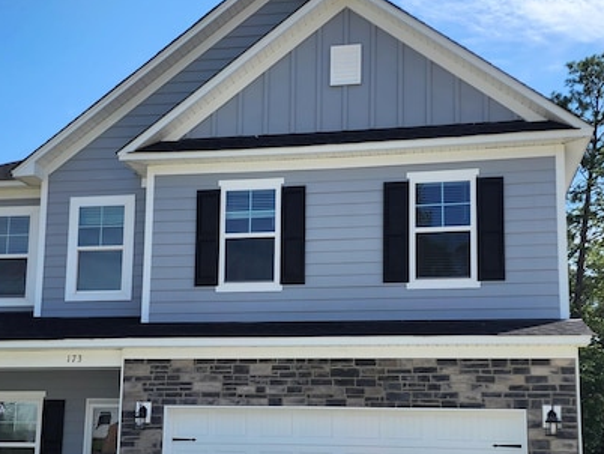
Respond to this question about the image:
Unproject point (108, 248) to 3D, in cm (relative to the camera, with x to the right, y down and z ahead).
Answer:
(-321, 36, 1374)

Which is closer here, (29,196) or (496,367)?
(496,367)

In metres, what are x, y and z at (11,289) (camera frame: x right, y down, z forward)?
(-5.17, 1.10, 14.57)

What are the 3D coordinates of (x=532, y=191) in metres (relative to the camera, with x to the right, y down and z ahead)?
(3.18, -0.48, 11.67)

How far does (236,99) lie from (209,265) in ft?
8.74

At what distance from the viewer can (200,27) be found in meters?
14.4

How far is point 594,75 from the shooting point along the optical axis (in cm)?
3405

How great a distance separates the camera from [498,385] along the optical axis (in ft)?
35.3

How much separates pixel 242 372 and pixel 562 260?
4599 millimetres

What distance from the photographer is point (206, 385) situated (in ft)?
37.8

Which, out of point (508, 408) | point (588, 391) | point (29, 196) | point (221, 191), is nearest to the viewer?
point (508, 408)

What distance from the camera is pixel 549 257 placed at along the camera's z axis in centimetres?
1140

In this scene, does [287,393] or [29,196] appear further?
[29,196]

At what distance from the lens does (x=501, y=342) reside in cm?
1059

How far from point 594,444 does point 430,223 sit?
59.8 feet

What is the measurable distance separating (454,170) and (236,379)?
426cm

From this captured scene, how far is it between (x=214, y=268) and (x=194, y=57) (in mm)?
4230

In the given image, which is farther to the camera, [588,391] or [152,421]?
[588,391]

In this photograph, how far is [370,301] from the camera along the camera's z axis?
464 inches

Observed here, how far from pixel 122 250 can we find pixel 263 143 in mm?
3139

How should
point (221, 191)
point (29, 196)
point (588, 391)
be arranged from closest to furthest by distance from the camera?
point (221, 191), point (29, 196), point (588, 391)

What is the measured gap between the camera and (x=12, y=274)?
14618mm

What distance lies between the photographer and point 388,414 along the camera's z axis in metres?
11.1
